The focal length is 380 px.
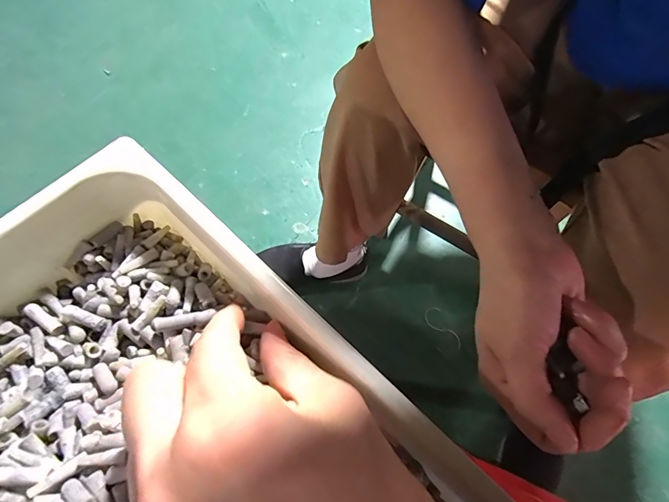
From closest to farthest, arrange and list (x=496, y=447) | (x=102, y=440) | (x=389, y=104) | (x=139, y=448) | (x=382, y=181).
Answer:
(x=139, y=448) < (x=102, y=440) < (x=389, y=104) < (x=382, y=181) < (x=496, y=447)

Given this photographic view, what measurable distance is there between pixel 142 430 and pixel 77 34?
1.18m

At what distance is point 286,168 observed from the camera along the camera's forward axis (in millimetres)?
834

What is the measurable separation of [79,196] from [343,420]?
0.17 meters

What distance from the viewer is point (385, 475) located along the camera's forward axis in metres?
0.11

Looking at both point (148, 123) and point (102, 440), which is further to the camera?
point (148, 123)

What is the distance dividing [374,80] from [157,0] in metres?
1.00

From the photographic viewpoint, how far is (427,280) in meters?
0.75

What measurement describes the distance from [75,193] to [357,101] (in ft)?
0.76

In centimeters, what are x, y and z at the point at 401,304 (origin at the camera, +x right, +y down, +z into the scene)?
(12.9, 10.3, 73.6)

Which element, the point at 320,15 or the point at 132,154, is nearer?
the point at 132,154

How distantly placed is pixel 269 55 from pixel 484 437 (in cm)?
94.3

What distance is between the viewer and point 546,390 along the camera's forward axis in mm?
192

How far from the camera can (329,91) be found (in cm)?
90.3

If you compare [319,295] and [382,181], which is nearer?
[382,181]

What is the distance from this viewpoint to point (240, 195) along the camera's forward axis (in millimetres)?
807

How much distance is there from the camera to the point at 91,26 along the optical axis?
95.8cm

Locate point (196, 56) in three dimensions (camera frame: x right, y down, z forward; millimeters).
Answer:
(-337, -474, 929)

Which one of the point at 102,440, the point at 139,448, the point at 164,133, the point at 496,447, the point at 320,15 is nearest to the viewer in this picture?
the point at 139,448

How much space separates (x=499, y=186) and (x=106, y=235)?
228mm

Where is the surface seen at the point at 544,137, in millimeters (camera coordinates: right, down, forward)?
(254, -137, 459)

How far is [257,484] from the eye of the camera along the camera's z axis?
0.10m

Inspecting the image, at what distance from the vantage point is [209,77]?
2.979 feet
